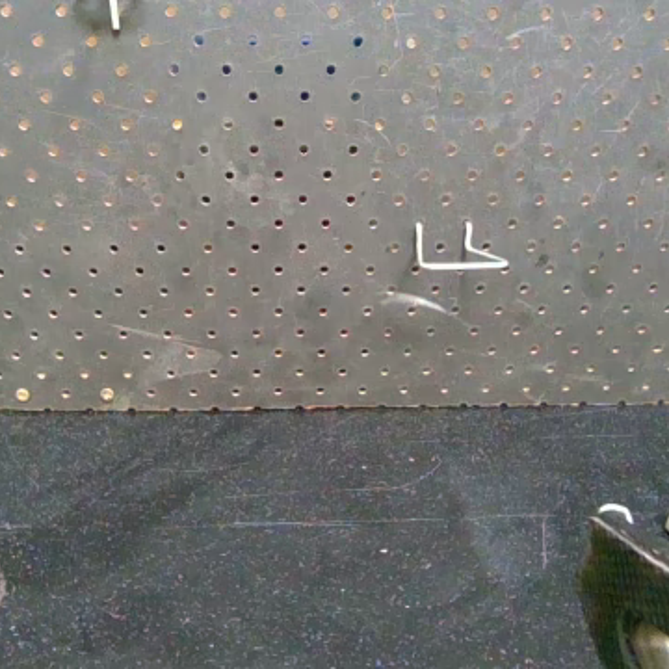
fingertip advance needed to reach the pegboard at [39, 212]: 240 mm.
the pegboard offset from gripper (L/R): 142 mm to the left.
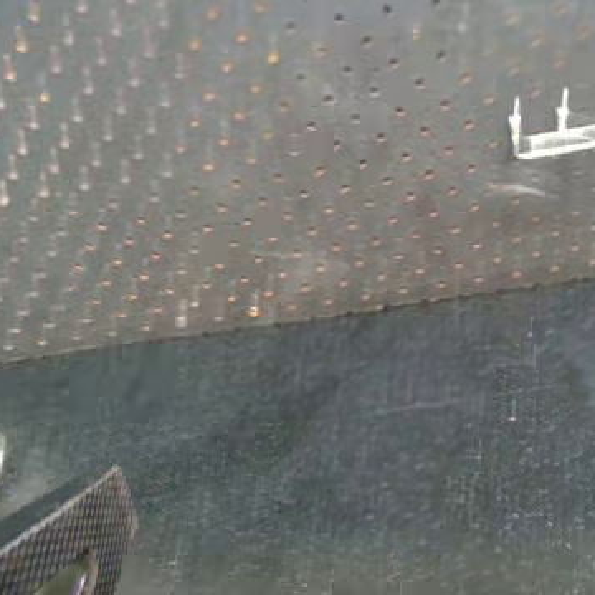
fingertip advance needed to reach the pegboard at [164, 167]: 242 mm.
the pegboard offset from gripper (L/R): 143 mm to the left.
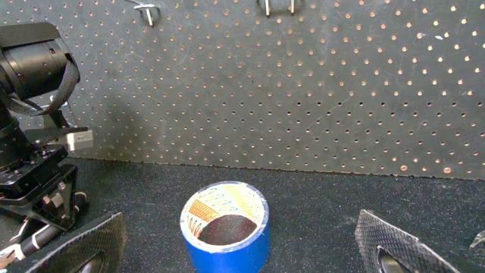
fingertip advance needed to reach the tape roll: 153 mm.
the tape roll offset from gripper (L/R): 24 mm to the left.
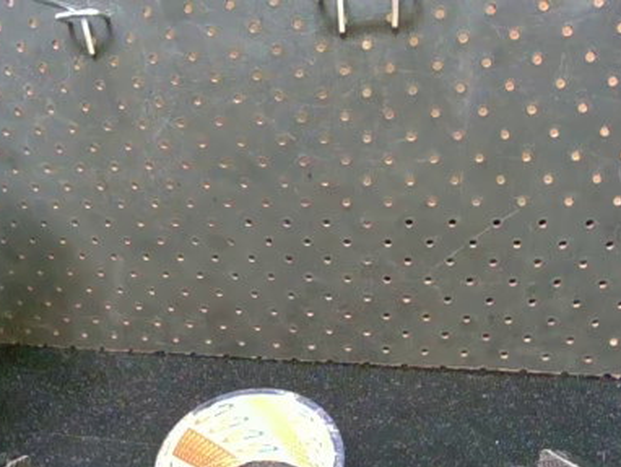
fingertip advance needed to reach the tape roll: 151 mm.
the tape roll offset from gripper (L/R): 24 mm to the left.
